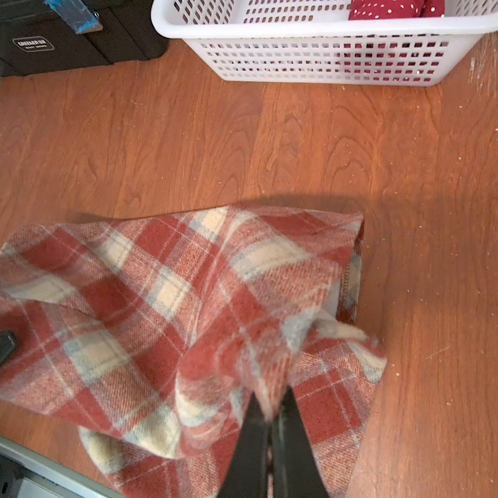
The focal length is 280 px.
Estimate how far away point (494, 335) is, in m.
0.258
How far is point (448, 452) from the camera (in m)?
0.243
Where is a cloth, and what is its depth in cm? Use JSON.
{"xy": [164, 315], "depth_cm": 31.9}
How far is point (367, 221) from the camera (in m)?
0.306
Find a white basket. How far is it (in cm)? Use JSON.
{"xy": [260, 40], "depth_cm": 28.2}
